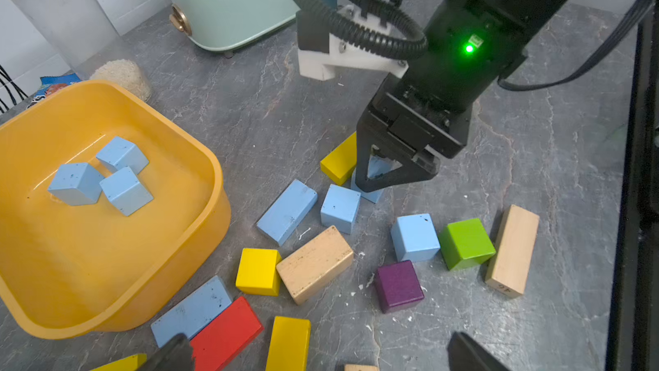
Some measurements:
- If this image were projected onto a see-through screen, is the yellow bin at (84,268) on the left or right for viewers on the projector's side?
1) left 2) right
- 1
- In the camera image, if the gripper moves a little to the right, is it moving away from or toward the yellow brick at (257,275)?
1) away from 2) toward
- 1
